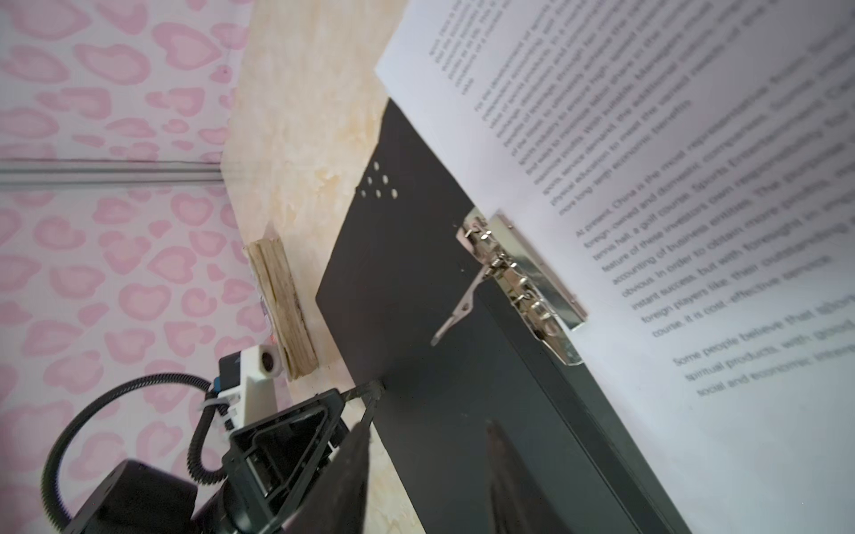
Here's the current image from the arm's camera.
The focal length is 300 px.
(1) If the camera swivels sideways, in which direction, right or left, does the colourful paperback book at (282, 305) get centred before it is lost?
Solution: Left.
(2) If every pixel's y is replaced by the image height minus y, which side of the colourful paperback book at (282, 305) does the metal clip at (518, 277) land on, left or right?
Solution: Right.
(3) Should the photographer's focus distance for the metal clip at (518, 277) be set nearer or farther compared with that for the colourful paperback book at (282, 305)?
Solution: Nearer.
